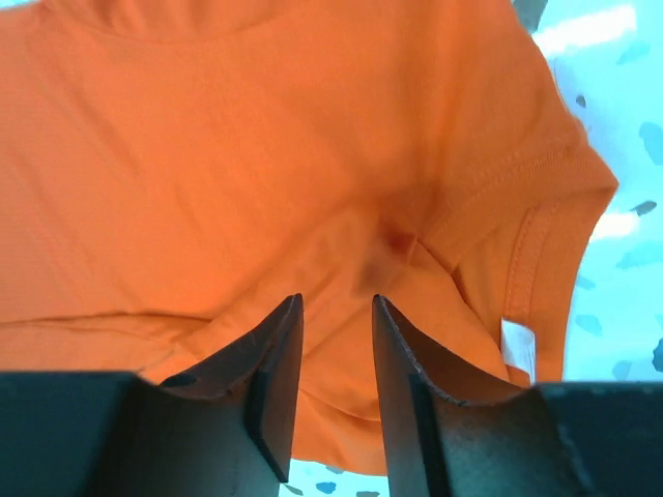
In camera coordinates, the spot at x=363, y=328 has a depth of 0.240 meters.
The estimated depth of the small white tag at x=518, y=347 from the camera is 0.204 meters.
Given the spot at x=15, y=353 and the spot at x=308, y=371, the farther one from the lens is the spot at x=15, y=353.
As far as I can tell, the spot at x=93, y=164 is 0.255 meters from the camera.
